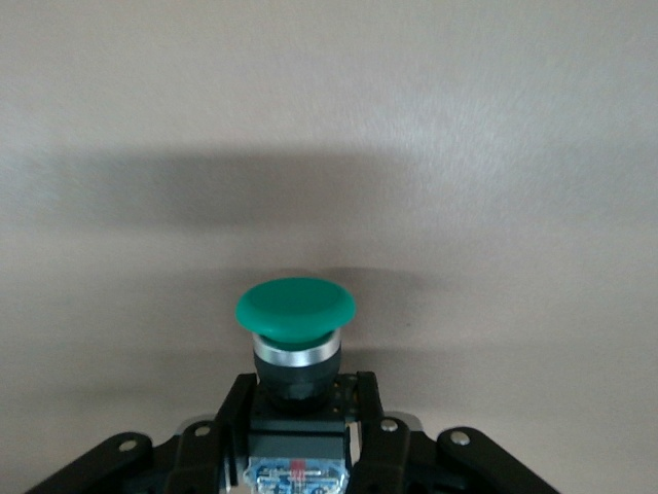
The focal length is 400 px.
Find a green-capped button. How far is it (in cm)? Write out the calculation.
Position in the image: (295, 311)
Endpoints: (235, 311), (355, 311)
Size in pixels = 355 − 235 = 120 px
Real size ≈ 3.7 cm
Depth = focal length × real size / size in pixels = 400 × 3.7 / 120 = 12.3 cm
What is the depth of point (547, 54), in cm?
14.1
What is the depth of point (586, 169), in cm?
14.9
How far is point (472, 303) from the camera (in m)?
0.162
